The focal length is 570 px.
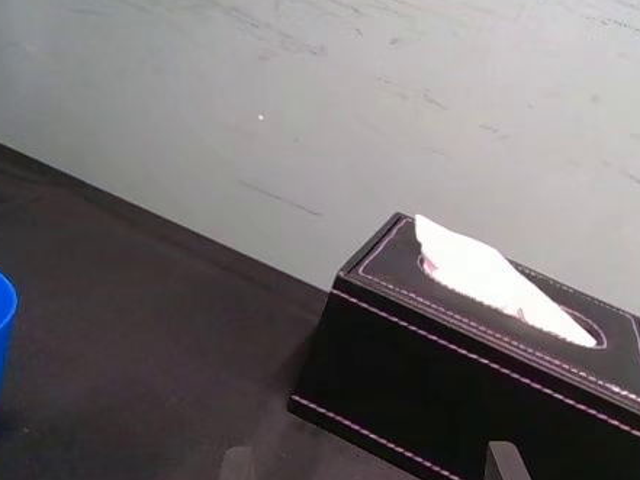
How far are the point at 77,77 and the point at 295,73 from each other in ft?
1.047

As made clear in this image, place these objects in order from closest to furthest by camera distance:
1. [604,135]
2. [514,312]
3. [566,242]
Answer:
1. [514,312]
2. [604,135]
3. [566,242]

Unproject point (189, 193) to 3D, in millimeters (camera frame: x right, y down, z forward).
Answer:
(-177, -62, 787)

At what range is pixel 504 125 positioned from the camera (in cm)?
62.3

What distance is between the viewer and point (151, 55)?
2.453 ft

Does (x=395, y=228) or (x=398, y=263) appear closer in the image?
(x=398, y=263)

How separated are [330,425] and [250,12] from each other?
529 mm

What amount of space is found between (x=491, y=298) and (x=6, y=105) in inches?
31.64

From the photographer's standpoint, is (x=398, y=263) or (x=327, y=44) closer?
(x=398, y=263)

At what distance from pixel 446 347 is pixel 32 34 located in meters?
0.765

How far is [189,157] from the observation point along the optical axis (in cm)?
77.1

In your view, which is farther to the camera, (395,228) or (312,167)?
(312,167)

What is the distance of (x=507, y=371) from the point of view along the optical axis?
0.887ft

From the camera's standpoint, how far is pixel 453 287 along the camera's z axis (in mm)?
313

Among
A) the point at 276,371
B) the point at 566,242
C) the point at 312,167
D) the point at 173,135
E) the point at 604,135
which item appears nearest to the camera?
the point at 276,371

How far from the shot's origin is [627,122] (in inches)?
22.90

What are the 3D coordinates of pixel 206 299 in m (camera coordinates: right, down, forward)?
(-0.080, 0.042, 0.404)

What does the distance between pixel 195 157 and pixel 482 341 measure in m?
0.574

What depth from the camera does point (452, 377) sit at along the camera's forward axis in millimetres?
282

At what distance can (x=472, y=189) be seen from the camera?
65.4cm

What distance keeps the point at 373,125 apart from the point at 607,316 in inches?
15.38

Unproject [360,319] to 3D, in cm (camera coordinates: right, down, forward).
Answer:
(2.1, 4.1, 29.1)

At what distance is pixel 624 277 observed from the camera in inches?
24.54
